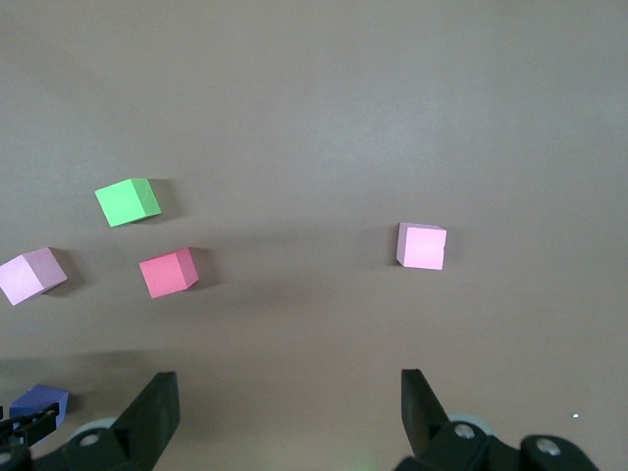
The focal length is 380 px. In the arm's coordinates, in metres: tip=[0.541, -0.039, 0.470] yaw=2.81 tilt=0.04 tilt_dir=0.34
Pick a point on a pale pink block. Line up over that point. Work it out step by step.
Pale pink block: pixel (422, 242)
Spot straight below the gripper: (317, 232)
Gap right in the picture ≈ 0.159 m
Gap up in the picture ≈ -0.010 m
Picture right, in the arm's axes = (cos(yaw), sin(yaw)) = (cos(2.81), sin(2.81)) = (-0.946, 0.326)
Picture up, in the arm's axes = (-sin(yaw), cos(yaw)) = (-0.326, -0.946)
Move = gap right × picture right + gap up × picture up = 0.159 × (-0.946, 0.326) + (-0.010) × (-0.326, -0.946) = (-0.147, 0.061) m
New position = tip + move = (0.541, -0.039) + (-0.147, 0.061) = (0.394, 0.022) m
Length of the move = √((-0.147)² + 0.061²) = 0.159 m
Lined up to begin with (within 0.02 m)? 0.159 ≥ 0.02, so no
